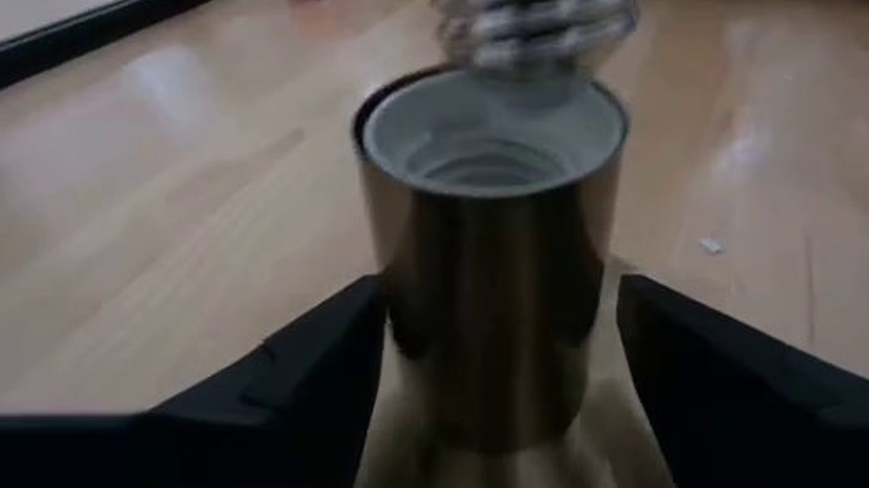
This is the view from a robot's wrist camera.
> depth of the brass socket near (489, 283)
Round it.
8 centimetres
